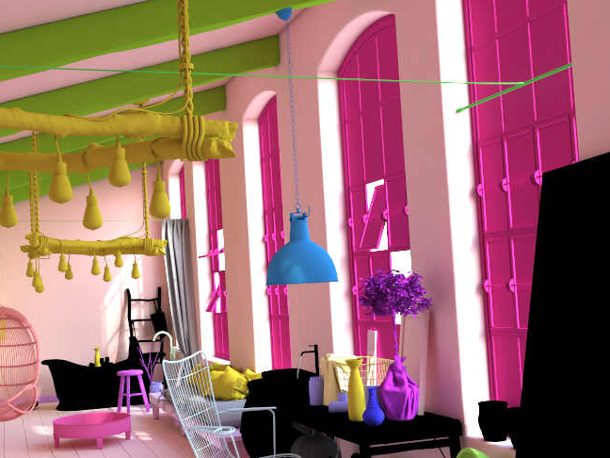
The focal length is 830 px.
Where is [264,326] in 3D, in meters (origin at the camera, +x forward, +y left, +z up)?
(9.37, 0.46, -1.10)

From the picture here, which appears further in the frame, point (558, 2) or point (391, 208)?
point (391, 208)

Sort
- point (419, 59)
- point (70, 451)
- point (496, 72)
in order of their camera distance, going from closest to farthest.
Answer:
point (496, 72) < point (419, 59) < point (70, 451)

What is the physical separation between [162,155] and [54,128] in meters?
0.57

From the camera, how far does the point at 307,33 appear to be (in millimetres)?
7465

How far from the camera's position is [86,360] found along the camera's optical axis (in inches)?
524

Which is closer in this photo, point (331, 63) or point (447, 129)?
point (447, 129)

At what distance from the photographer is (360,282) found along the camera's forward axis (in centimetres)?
710

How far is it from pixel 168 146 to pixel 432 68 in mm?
2261

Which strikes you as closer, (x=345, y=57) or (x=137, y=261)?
(x=345, y=57)

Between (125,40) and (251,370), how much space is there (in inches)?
190

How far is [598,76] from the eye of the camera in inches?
158

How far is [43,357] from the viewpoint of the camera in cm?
1308

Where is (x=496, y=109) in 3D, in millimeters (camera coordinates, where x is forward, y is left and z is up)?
(5172, -1154, 720)

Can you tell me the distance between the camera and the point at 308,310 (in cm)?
767

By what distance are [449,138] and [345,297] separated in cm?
228

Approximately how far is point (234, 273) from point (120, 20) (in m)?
4.78

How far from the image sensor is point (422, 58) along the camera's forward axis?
5550 millimetres

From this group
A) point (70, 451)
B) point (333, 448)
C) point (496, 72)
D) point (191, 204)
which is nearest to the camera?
point (496, 72)

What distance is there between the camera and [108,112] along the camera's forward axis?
9.37 meters

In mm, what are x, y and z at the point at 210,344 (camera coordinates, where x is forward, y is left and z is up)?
(11772, 1344, -1638)

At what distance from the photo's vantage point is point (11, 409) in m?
9.07

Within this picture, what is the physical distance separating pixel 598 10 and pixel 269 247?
227 inches
